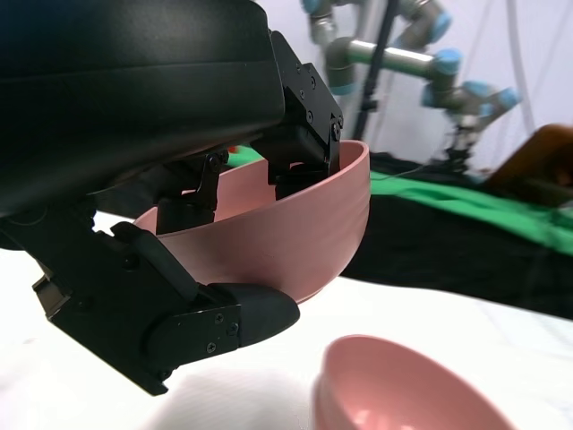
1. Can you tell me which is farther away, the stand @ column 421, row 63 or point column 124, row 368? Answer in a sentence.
Ranking the stand @ column 421, row 63 and point column 124, row 368 by depth, the farther comes out as the stand @ column 421, row 63.
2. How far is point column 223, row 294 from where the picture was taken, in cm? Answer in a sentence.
Relative to the camera, point column 223, row 294 sits at a depth of 10.4 cm.
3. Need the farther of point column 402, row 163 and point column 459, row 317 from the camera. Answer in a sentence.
Of the pair point column 402, row 163 and point column 459, row 317, the one farther out is point column 402, row 163.
